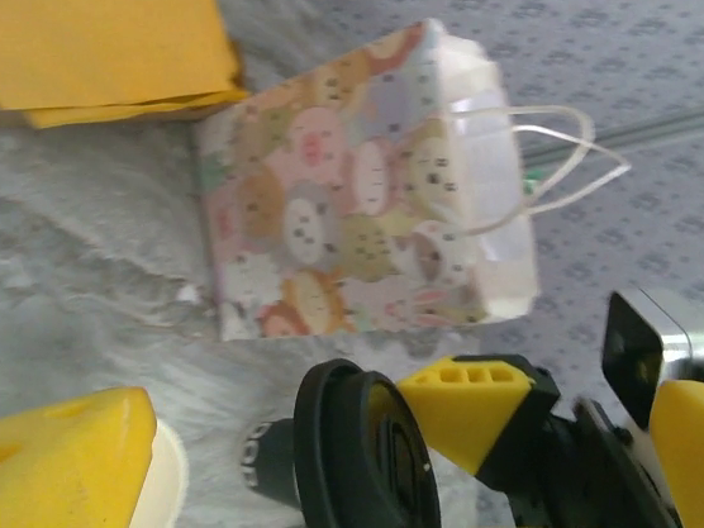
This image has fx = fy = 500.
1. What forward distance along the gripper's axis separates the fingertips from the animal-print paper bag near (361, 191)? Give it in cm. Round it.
Close to 26 cm.
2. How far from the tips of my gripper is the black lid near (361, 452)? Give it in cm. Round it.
Close to 8 cm.
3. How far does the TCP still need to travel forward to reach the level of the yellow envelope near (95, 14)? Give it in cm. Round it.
32 cm.
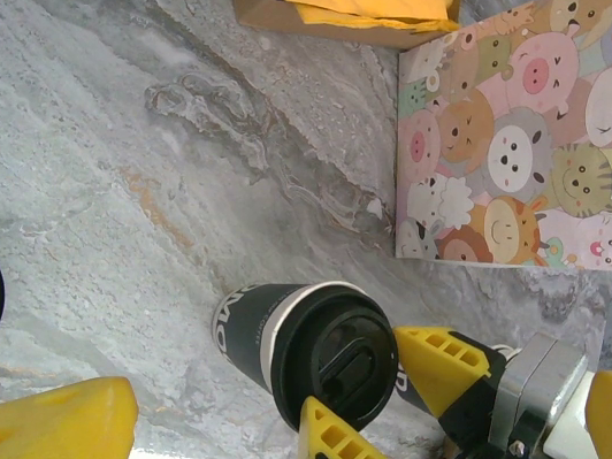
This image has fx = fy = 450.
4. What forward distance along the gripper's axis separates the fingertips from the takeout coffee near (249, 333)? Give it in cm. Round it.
Close to 15 cm.
